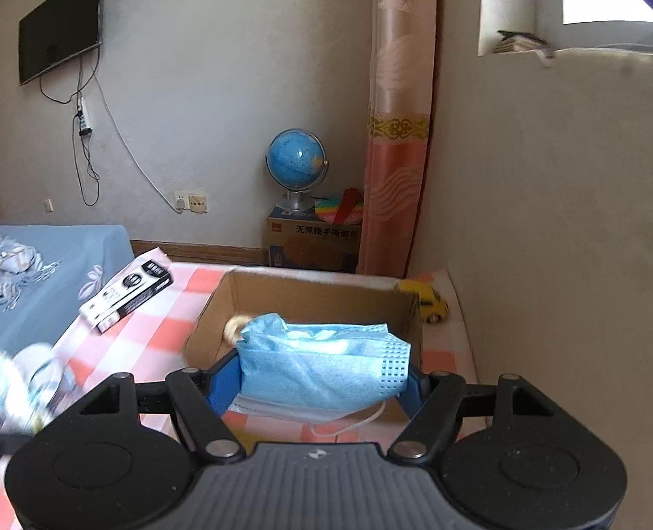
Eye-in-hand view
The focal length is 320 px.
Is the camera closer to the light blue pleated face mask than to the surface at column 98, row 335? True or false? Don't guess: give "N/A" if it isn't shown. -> True
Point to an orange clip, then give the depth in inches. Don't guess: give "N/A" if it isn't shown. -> N/A
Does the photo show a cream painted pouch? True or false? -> False
